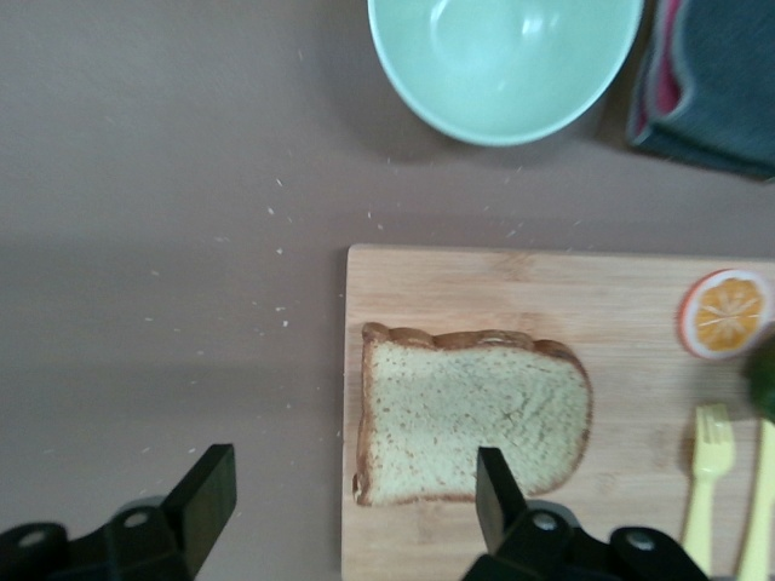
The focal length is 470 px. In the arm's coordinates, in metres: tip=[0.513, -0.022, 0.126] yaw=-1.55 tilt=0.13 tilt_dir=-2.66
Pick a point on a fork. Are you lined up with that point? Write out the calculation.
Fork: at (715, 442)
Where the gripper would land: (358, 346)
Error right in the image ≈ 0.229 m
Error up in the image ≈ -0.071 m
Image right, in the arm's axes = (cos(yaw), sin(yaw)) = (cos(-1.55), sin(-1.55)) = (0.021, -1.000)
Image up, in the arm's axes = (-sin(yaw), cos(yaw)) = (1.000, 0.021)
Move = error right × image right + error up × image up = 0.229 × (0.021, -1.000) + (-0.071) × (1.000, 0.021) = (-0.066, -0.230) m
New position = tip + move = (0.513, -0.022) + (-0.066, -0.230) = (0.447, -0.252) m
Length of the move = √((-0.066)² + (-0.230)²) = 0.239 m
Lined up (within 0.02 m)? 0.239 ≥ 0.02, so no
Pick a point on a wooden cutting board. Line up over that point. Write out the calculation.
Wooden cutting board: at (609, 305)
Where the gripper would land: (358, 346)
Error right in the image ≈ 0.152 m
Error up in the image ≈ 0.021 m
Image right, in the arm's axes = (cos(yaw), sin(yaw)) = (cos(-1.55), sin(-1.55)) = (0.021, -1.000)
Image up, in the arm's axes = (-sin(yaw), cos(yaw)) = (1.000, 0.021)
Move = error right × image right + error up × image up = 0.152 × (0.021, -1.000) + 0.021 × (1.000, 0.021) = (0.024, -0.152) m
New position = tip + move = (0.513, -0.022) + (0.024, -0.152) = (0.537, -0.174) m
Length of the move = √(0.024² + (-0.152)²) = 0.154 m
Lined up to begin with (within 0.02 m)? 0.154 ≥ 0.02, so no
